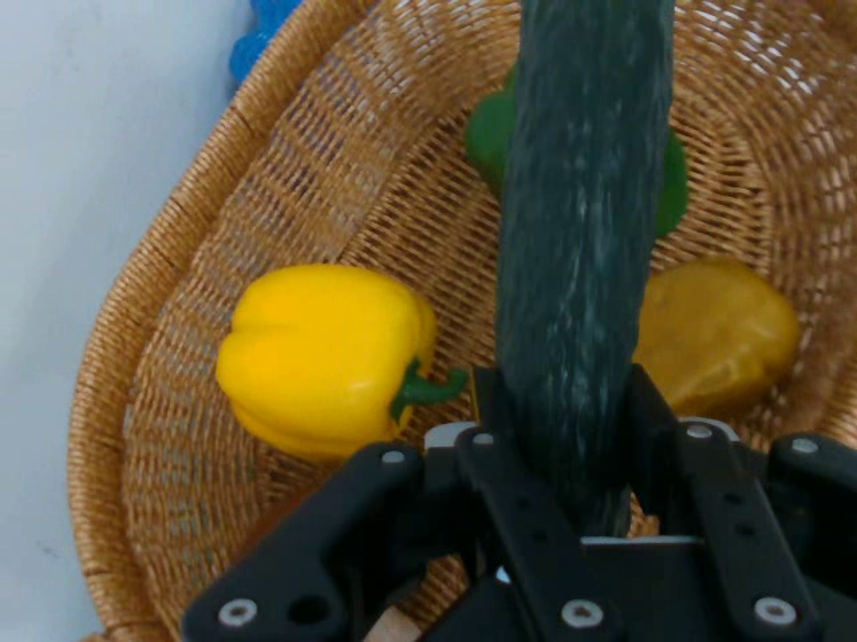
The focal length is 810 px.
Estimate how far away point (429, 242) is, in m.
0.374
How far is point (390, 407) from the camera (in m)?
0.310
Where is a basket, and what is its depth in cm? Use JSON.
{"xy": [176, 308], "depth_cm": 34.3}
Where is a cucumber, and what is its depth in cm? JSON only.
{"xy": [583, 242], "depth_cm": 16.3}
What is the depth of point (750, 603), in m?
0.096
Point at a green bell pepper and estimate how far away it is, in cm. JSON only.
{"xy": [492, 131], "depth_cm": 29.1}
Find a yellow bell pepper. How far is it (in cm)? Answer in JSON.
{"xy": [328, 357], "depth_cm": 30.3}
